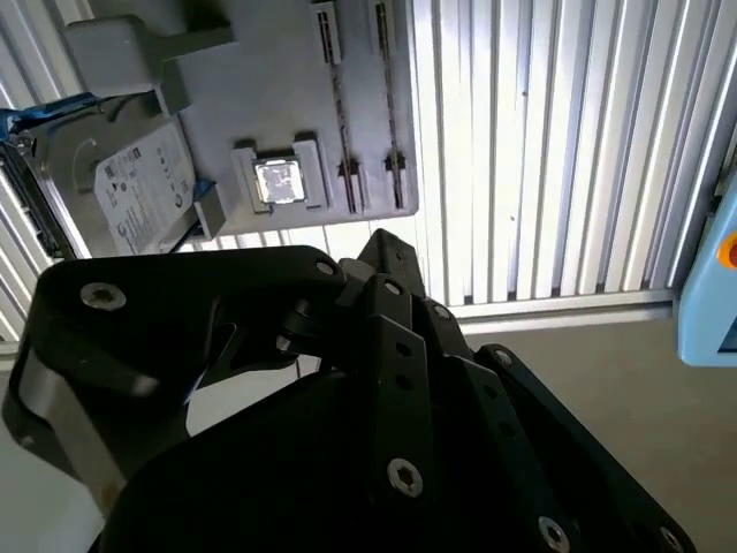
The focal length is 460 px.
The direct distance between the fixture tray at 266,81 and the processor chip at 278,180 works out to 2.8 inches.
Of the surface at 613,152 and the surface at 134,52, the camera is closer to the surface at 134,52.
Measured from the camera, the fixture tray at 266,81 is 12.6 inches away.
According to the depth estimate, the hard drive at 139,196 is 10.9 inches from the camera.
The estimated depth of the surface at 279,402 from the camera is 3.0 inches.
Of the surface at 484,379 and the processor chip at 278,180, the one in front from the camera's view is the surface at 484,379.
